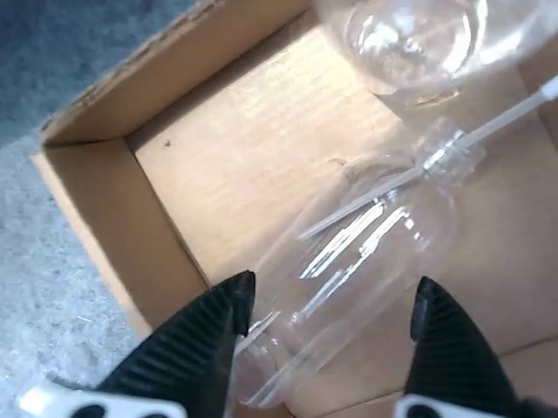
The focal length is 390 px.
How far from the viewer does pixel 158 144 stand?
159 millimetres

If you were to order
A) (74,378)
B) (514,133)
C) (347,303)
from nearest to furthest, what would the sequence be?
1. (514,133)
2. (347,303)
3. (74,378)

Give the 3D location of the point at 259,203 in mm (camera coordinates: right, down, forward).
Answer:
(-12, -2, 156)

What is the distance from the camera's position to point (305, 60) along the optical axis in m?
0.139

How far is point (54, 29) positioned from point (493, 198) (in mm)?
182

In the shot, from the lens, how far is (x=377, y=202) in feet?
0.476

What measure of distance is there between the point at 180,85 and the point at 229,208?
1.97 inches

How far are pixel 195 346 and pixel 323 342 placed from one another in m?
0.086

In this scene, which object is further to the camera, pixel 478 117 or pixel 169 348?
pixel 478 117

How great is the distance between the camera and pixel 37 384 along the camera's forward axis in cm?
21.4

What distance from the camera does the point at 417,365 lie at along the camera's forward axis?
86 mm

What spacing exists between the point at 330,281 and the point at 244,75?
86 millimetres

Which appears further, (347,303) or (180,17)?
(347,303)

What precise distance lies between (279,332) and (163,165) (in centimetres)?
8.6

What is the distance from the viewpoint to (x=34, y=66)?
0.549 feet

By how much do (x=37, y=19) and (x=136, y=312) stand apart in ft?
0.420

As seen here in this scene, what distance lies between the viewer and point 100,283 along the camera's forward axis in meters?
0.188

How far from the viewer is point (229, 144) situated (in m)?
0.153

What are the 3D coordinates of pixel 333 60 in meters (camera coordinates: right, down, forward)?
(0.015, -0.052, 0.137)

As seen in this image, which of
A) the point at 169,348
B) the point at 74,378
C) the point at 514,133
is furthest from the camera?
the point at 74,378

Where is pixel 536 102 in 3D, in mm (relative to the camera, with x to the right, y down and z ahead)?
(78, -34, 124)

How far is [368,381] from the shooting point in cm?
16.5

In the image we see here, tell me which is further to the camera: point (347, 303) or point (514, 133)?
point (347, 303)
